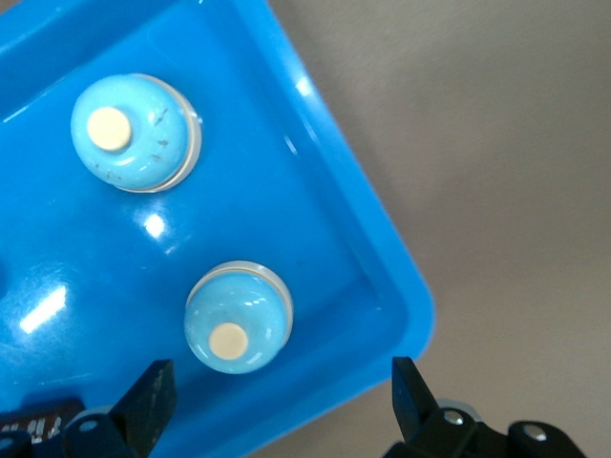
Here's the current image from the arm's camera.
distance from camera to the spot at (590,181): 223 millimetres
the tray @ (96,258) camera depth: 225 millimetres
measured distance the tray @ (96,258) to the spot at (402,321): 187 millimetres
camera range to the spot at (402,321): 208 millimetres
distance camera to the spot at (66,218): 221 millimetres
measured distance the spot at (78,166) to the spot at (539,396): 329 millimetres
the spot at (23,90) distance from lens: 202 millimetres
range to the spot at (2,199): 219 millimetres
